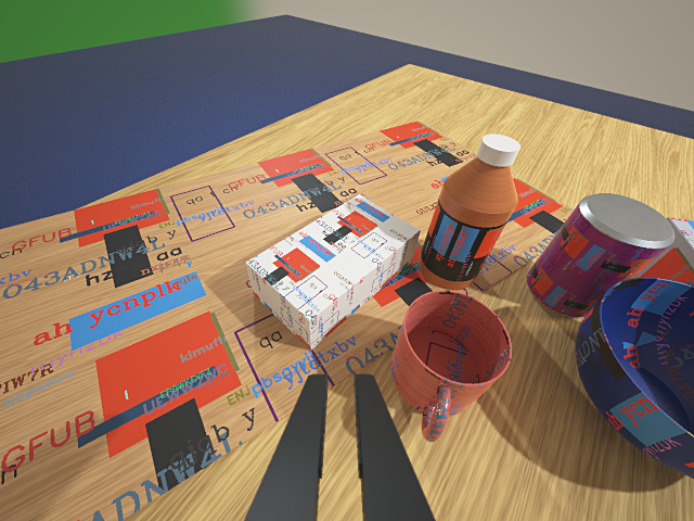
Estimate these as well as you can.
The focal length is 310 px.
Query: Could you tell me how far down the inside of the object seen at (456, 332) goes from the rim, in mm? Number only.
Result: 65
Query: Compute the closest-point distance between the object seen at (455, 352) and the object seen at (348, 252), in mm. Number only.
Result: 53
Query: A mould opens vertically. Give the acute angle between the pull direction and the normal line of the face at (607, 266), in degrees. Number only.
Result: 90
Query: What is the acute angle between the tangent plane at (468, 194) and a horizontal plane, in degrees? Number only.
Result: 56
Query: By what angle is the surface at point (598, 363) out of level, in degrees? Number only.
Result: 86
